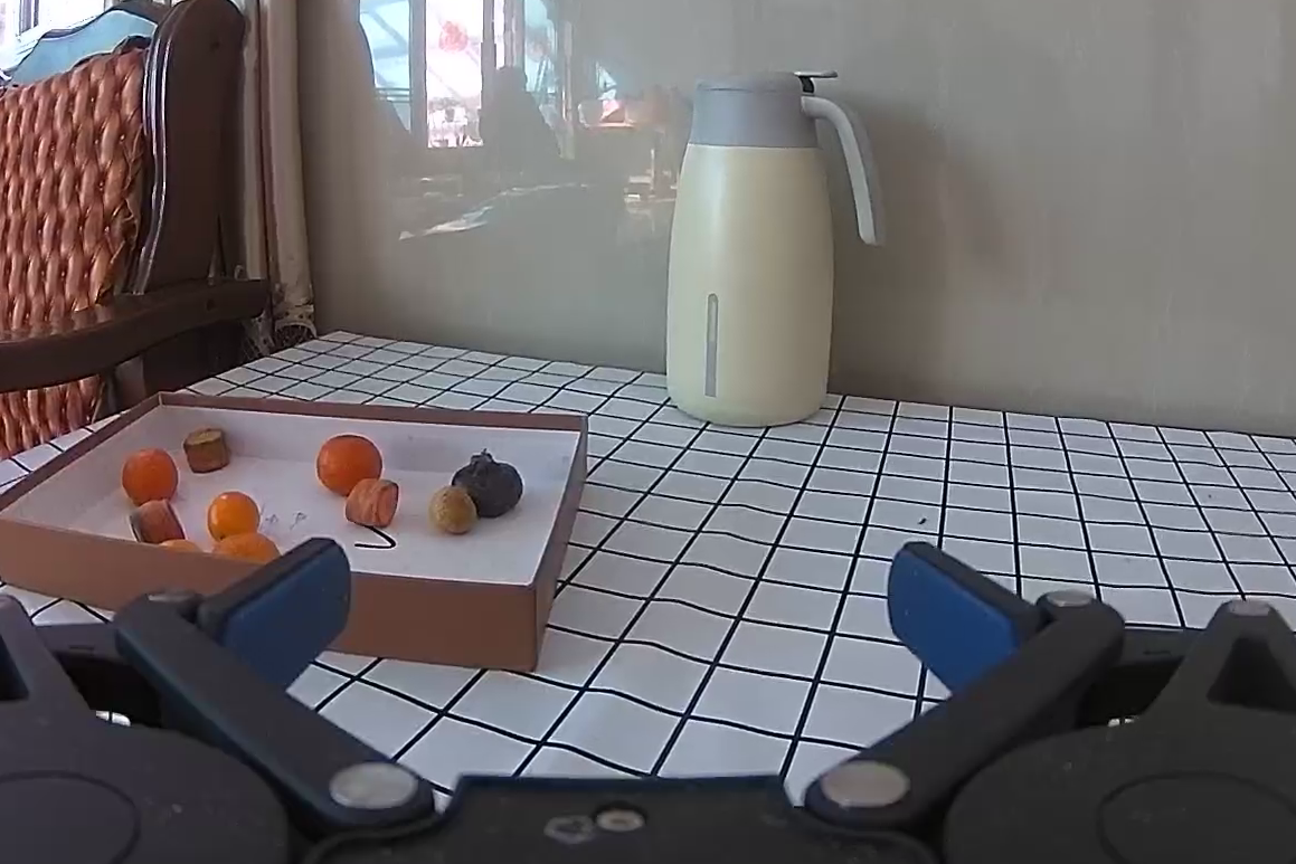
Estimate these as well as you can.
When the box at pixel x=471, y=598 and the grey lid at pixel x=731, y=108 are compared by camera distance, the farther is the grey lid.
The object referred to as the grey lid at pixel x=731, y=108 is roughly 8.5 cm long.
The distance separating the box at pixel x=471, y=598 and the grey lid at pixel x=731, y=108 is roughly 42.0 cm.
